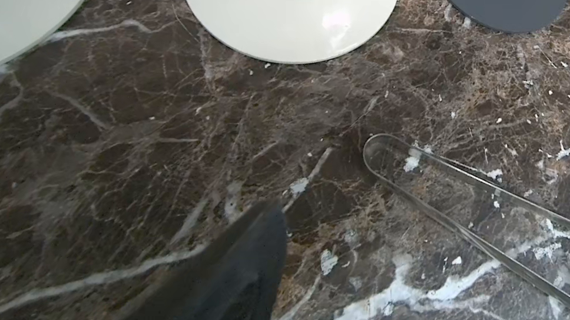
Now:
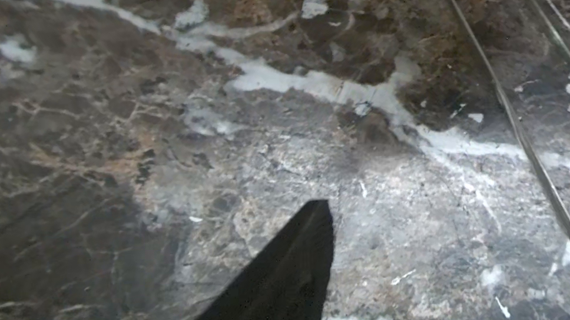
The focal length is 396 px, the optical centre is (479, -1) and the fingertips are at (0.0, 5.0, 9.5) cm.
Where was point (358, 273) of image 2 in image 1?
out of view
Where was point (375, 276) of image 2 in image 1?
out of view
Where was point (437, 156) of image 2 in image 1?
[448, 305]
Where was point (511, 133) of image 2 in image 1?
[482, 255]
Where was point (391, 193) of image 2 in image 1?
out of view
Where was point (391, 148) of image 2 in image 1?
out of view
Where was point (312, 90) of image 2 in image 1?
out of view
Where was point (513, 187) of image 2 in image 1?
[501, 289]
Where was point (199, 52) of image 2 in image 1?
out of view
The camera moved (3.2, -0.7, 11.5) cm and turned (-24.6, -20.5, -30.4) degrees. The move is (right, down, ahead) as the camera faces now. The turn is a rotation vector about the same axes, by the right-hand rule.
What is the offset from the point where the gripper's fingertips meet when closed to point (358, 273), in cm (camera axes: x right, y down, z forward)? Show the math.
Same point in image 1: out of view, so can't triangulate
Estimated depth: about 14.7 cm
Right of the camera: about -4.5 cm
Down from the camera: about 9.6 cm
Offset = (right, down, depth) - fingertips = (-4.5, 9.6, 14.7) - (0.0, 5.0, 9.5) = (-4.5, 4.6, 5.2) cm
Is that point where the fingertips would close? no
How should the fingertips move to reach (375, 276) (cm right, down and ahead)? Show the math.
Same point in image 1: out of view, so can't triangulate
Estimated depth: about 14.8 cm
Right of the camera: about -3.9 cm
Down from the camera: about 9.7 cm
Offset = (right, down, depth) - fingertips = (-3.9, 9.7, 14.8) - (0.0, 5.0, 9.5) = (-3.9, 4.7, 5.3) cm
Is that point where the fingertips would close? no
